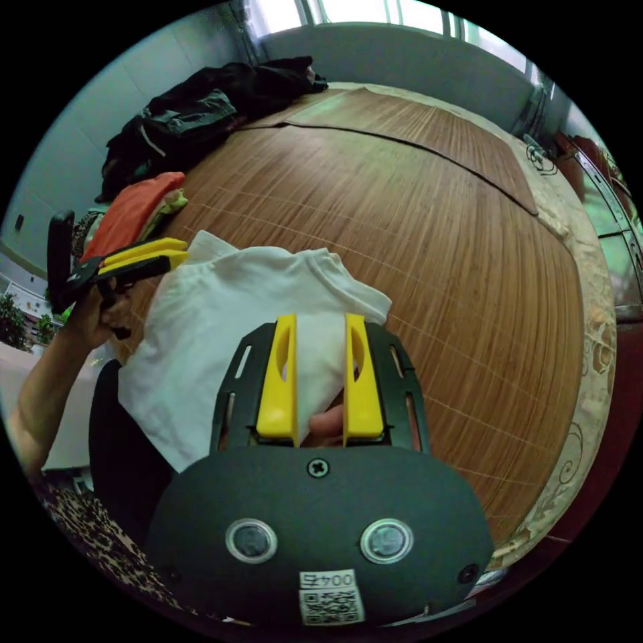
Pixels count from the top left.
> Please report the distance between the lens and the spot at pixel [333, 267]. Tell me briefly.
About 205 mm.
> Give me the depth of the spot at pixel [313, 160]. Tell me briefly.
Around 294 mm.
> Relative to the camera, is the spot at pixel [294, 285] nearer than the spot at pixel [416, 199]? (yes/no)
Yes.
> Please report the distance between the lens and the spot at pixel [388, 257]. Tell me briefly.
231 mm.
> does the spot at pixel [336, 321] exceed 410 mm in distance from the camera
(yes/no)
No.
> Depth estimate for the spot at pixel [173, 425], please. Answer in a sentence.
I'd say 186 mm.
